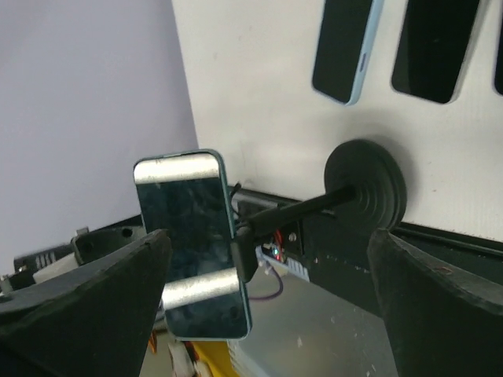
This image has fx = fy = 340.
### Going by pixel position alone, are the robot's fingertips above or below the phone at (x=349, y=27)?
below

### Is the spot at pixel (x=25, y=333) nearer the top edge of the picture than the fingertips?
no

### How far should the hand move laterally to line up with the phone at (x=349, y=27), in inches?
right 3.2

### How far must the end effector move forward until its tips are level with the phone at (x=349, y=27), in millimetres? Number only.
291

